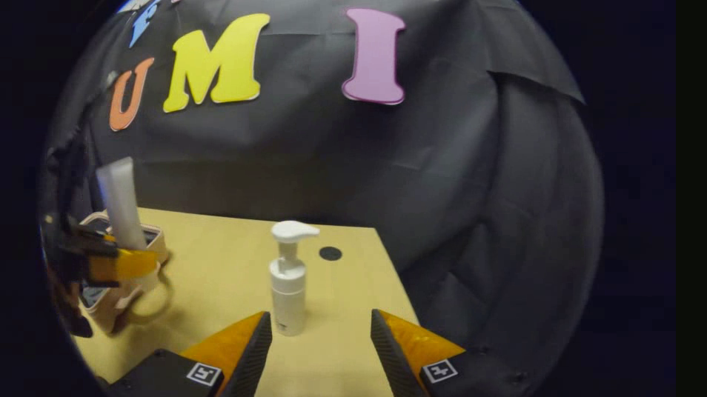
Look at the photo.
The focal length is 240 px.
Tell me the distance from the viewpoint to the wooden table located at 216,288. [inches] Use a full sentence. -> From where the picture was taken, the wooden table located at 216,288 is about 15.1 in away.
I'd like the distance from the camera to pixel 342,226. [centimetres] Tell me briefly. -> The range from the camera to pixel 342,226 is 72.8 cm.
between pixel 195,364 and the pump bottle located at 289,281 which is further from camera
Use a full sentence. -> Between pixel 195,364 and the pump bottle located at 289,281, the more distant from the lens is the pump bottle located at 289,281.
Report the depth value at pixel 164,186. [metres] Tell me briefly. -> In camera coordinates, pixel 164,186 has a depth of 0.647 m.
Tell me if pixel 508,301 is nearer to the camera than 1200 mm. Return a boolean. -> True
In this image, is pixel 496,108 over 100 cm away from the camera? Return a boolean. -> False
